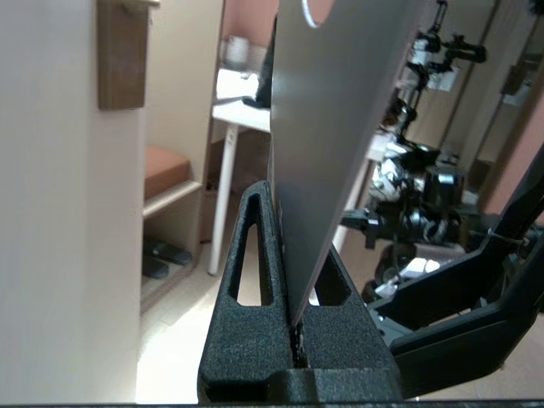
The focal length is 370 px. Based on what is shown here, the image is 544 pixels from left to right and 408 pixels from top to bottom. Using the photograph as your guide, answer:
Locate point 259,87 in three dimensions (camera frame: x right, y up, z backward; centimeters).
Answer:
(-4.5, 43.0, -137.9)

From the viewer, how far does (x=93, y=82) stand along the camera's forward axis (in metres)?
0.48

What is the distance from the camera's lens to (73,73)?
454mm

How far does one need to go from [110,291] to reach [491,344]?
62.8 centimetres

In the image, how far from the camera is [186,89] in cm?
128.5

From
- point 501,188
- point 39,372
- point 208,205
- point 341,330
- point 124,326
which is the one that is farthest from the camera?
point 501,188

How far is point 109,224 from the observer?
2.008 feet

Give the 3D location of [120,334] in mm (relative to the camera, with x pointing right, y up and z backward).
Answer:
(-317, -276, -755)

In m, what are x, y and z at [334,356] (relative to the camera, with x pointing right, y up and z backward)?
(0.012, -0.030, -0.072)

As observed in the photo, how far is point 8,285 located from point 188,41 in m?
0.98

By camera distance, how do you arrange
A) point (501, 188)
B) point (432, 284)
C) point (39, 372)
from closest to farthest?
point (432, 284) → point (39, 372) → point (501, 188)

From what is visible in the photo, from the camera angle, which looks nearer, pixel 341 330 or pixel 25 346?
pixel 341 330

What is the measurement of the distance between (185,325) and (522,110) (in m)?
1.92

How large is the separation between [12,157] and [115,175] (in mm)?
169

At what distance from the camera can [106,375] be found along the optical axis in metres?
0.76

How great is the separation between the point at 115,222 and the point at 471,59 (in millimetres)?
3395

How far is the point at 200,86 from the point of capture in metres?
1.26

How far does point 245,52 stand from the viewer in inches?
85.41

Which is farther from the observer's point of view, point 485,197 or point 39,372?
point 485,197

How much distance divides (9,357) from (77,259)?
0.569 ft

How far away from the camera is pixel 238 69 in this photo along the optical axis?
2187 mm

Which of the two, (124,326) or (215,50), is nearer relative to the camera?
(124,326)

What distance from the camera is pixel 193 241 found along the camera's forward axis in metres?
1.53
